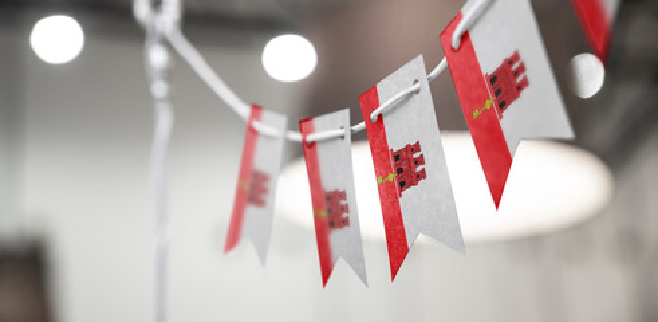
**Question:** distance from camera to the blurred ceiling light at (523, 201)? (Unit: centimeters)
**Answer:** Approximately 223.8 centimeters.

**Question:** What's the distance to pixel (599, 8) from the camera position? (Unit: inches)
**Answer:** Approximately 44.2 inches.

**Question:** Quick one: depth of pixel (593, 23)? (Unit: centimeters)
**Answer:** Approximately 112.7 centimeters.

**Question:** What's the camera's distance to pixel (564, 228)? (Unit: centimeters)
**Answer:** Approximately 249.7 centimeters.

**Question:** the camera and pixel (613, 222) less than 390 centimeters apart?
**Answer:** Yes.

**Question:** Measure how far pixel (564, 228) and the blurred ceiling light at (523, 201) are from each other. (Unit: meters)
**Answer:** Approximately 0.318 meters.

